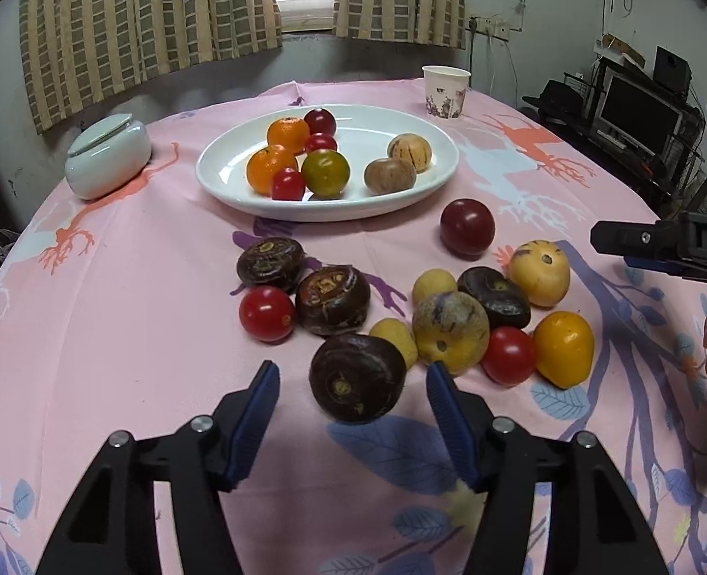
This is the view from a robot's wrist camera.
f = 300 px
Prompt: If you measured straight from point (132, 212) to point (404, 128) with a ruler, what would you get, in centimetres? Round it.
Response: It comes to 32 centimetres.

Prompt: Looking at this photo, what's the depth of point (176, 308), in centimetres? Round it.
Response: It's 17 centimetres away.

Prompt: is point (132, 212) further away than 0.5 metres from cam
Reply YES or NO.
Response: NO

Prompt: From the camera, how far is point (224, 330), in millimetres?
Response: That's 163 millimetres.

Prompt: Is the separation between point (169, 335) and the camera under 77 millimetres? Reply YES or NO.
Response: NO

